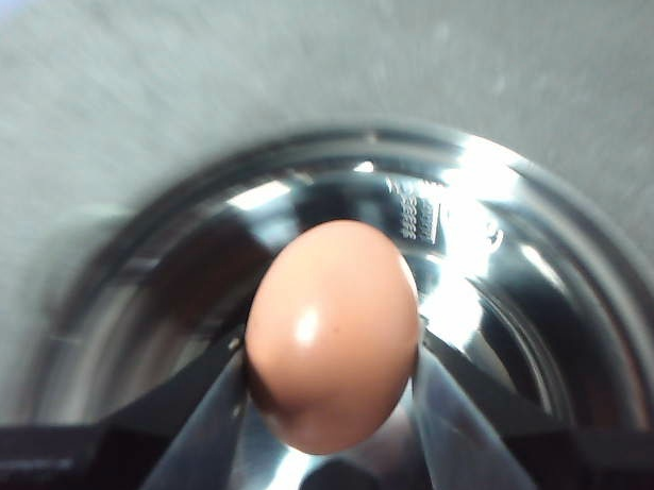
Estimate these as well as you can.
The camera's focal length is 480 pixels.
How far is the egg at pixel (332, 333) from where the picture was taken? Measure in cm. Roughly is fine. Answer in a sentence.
I'd estimate 10 centimeters.
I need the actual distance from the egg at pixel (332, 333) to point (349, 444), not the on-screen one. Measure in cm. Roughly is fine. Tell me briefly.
Around 3 centimeters.
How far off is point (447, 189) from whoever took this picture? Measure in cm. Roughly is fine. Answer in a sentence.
Point (447, 189) sits about 20 centimeters away.
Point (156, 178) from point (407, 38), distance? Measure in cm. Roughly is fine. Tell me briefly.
Around 25 centimeters.
